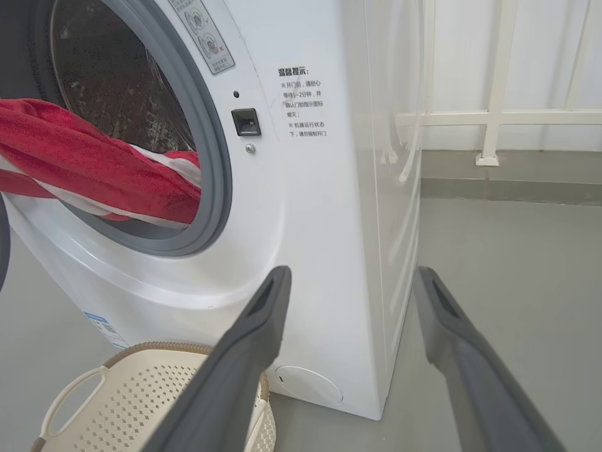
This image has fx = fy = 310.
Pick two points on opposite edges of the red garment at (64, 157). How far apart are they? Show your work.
Actual span ~ 8.3 cm
Opposite edges: (54, 197), (75, 115)
Span in pixels = sqrt((75 - 54)**2 + (197 - 115)**2) = 85 px
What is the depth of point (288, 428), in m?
0.459
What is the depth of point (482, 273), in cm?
68.1
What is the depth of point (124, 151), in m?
0.310
